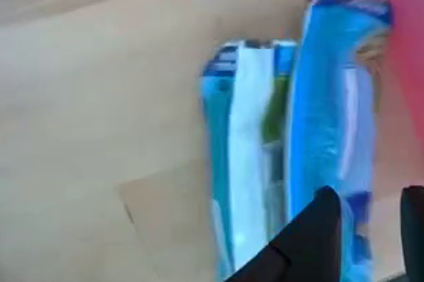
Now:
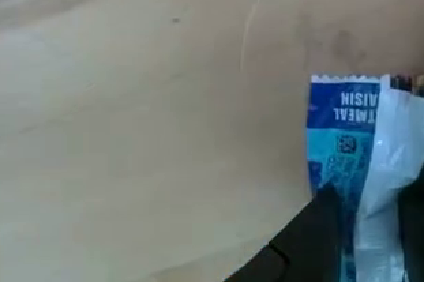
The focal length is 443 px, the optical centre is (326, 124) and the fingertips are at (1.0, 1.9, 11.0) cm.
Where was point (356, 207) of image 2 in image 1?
[228, 125]
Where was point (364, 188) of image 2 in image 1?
[232, 112]
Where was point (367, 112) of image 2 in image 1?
[235, 64]
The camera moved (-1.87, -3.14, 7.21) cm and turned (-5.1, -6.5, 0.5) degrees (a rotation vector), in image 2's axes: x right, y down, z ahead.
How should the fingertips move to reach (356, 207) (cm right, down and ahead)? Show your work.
Match in image 1: (228, 125)
Lens distortion: small
Corrected for the turn = (228, 125) rotated by (5.1, 6.5, -0.5) degrees = (279, 86)
Parallax in y = 86 - 207 = -121 px
Pixels from centre = 86 - 124 = -38 px
Depth = (focal length * move down - pixels from centre * move ahead) / parallax = (443 * (-3.14) - (-38) * 7.21) / (-121) = (-1391.02 - (-273.98)) / (-121) = -1117.04 / (-121) = 9.2 cm
Right of the camera = (x - centre x) * depth / focal length = (356 - 326) * 9.2 / 443 = 0.6 cm
Down from the camera = (y - centre y) * depth / focal length = (207 - 124) * 9.2 / 443 = 1.7 cm
Offset = (right, down, depth) - fingertips = (0.6, 1.7, 9.2) - (1.0, 1.9, 11.0) = (-0.4, -0.2, -1.8) cm
If I closed now, would that point be between the fingertips? yes
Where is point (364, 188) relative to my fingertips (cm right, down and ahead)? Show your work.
Match in image 1: (232, 112)
Lens distortion: small
Corrected for the turn = (232, 112) rotated by (5.1, 6.5, -0.5) degrees = (283, 73)
Parallax in y = 73 - 188 = -115 px
Pixels from centre = 73 - 124 = -51 px
Depth = (focal length * move down - pixels from centre * move ahead) / parallax = (443 * (-3.14) - (-51) * 7.21) / (-115) = (-1391.02 - (-367.71)) / (-115) = -1023.31 / (-115) = 8.9 cm
Right of the camera = (x - centre x) * depth / focal length = (364 - 326) * 8.9 / 443 = 0.8 cm
Down from the camera = (y - centre y) * depth / focal length = (188 - 124) * 8.9 / 443 = 1.3 cm
Offset = (right, down, depth) - fingertips = (0.8, 1.3, 8.9) - (1.0, 1.9, 11.0) = (-0.2, -0.6, -2.1) cm
If I closed now, would that point be between the fingertips? maybe
